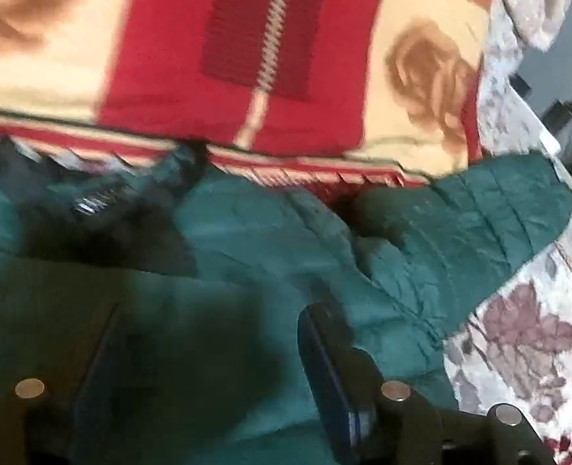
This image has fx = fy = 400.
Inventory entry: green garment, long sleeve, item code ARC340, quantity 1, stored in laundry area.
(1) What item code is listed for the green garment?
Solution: ARC340
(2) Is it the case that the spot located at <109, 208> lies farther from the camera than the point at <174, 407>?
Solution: yes
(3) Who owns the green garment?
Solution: Can't tell from the photo.
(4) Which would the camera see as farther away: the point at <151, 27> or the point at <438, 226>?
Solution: point at <438, 226>
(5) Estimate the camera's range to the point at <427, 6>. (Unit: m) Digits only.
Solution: 0.434
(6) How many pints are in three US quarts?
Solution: There are six US pints in three US quarts.
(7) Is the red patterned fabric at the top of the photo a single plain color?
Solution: No, it has a pattern that also includes yellow and orange tones.
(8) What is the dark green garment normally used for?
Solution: It is normally worn on the body as clothing.
